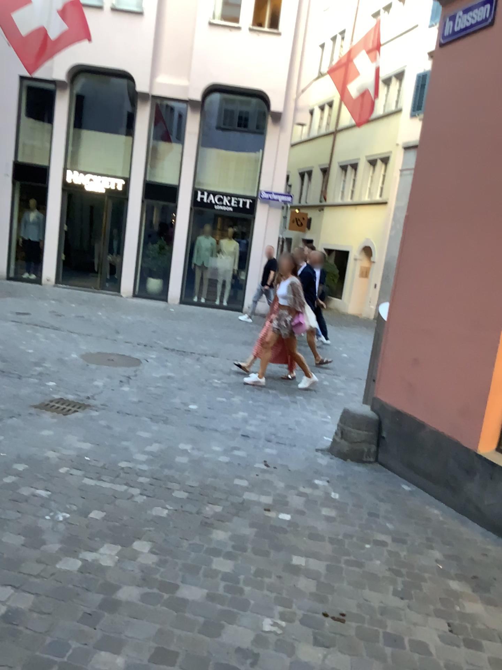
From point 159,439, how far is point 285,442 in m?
1.07

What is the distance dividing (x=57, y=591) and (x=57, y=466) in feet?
4.44

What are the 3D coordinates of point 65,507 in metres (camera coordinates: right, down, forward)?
(-0.95, 0.93, 2.87)

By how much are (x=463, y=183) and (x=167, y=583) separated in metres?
3.10

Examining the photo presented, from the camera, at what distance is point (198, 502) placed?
10.5 feet

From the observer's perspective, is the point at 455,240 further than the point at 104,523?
Yes

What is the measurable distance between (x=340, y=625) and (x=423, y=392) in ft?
7.08

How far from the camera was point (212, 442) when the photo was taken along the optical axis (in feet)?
14.3

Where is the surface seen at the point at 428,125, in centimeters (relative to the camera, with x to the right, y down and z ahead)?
(133, -150, 414)

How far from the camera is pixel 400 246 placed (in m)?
4.38

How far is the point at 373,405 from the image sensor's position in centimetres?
457

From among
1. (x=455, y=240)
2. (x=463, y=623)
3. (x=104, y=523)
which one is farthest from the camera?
(x=455, y=240)

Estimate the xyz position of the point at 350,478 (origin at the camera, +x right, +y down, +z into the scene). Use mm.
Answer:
(721, 1086, 3988)

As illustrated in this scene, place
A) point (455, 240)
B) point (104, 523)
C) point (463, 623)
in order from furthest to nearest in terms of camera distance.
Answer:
1. point (455, 240)
2. point (104, 523)
3. point (463, 623)

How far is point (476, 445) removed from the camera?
3.47 m

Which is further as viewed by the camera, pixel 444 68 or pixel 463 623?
pixel 444 68

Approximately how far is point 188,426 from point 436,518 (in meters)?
2.10

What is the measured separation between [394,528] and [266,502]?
76cm

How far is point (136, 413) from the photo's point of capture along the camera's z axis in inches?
190

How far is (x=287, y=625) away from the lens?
2.14 m

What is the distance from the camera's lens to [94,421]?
4430 mm

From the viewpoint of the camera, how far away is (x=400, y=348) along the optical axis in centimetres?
434
